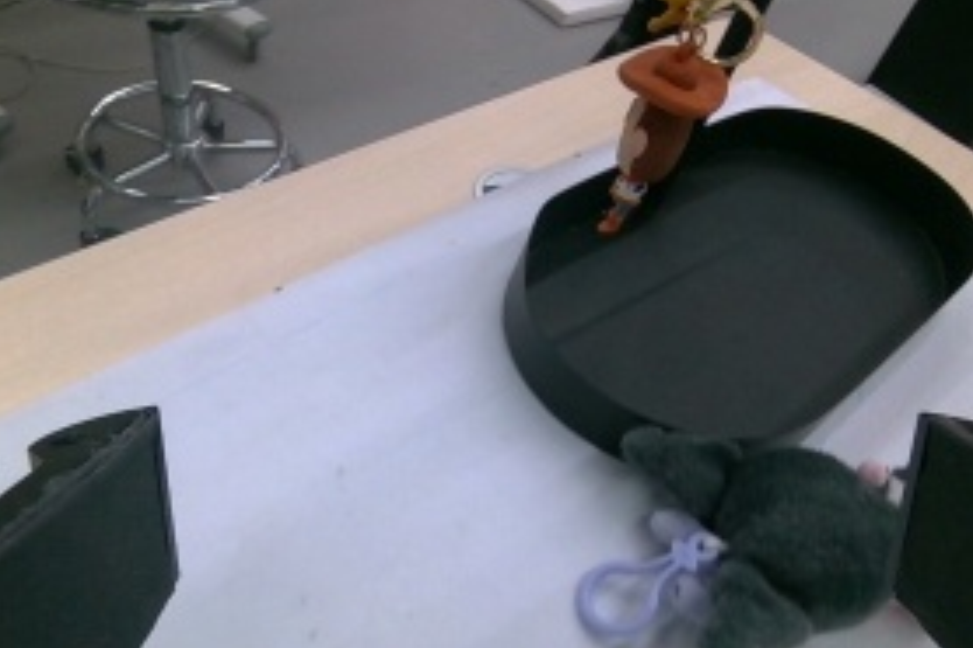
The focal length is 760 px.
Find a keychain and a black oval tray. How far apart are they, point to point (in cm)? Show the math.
Keychain: at (673, 75), depth ≈ 24.9 cm
Black oval tray: at (698, 324), depth ≈ 36.4 cm
Offset across the image ≈ 8.3 cm
Depth offset = 36.4 - 24.9 = 11.5 cm
Straight-line distance = √(offset across the image² + depth offset²) = √(8.3² + 11.5²) = 14.2 cm
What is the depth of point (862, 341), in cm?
37.7
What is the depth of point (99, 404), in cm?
28.4
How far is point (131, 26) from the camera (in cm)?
159.9
